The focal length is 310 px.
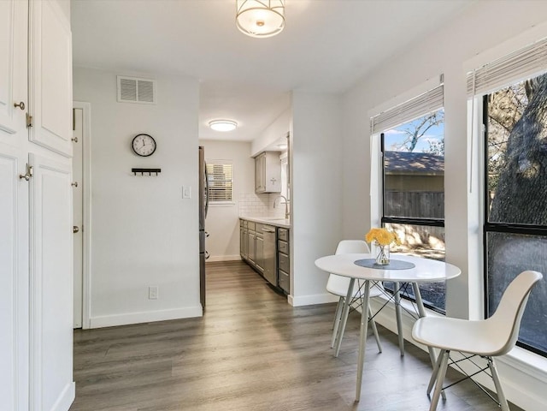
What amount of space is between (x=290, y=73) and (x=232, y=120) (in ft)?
6.13

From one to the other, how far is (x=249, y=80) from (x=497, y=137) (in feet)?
7.50

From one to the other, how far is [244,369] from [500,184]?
82.1 inches

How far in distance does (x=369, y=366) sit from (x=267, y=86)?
286 centimetres

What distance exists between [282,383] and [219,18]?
2474 millimetres

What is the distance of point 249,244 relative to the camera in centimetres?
569

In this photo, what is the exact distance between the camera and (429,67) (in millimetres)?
2430

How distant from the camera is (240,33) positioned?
2.39 m

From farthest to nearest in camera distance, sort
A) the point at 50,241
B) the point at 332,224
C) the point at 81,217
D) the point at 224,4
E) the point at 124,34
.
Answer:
the point at 332,224 > the point at 81,217 > the point at 124,34 > the point at 224,4 > the point at 50,241

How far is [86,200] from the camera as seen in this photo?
295 cm

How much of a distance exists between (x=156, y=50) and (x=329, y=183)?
87.6 inches

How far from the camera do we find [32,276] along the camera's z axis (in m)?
1.33

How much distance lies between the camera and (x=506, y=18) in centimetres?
184

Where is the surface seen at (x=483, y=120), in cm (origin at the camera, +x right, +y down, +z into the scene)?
(138, -56, 207)

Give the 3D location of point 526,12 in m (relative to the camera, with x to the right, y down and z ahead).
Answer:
(1.39, -1.06, 1.73)

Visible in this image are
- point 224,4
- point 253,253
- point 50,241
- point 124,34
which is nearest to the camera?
point 50,241

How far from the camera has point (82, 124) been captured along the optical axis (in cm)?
294

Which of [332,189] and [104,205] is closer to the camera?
[104,205]

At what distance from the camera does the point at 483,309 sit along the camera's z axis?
209 cm

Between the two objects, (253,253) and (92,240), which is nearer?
(92,240)

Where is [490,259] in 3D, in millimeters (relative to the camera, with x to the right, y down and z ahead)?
(1418, 350, 2057)

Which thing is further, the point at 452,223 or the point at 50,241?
the point at 452,223

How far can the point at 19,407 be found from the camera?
123 cm
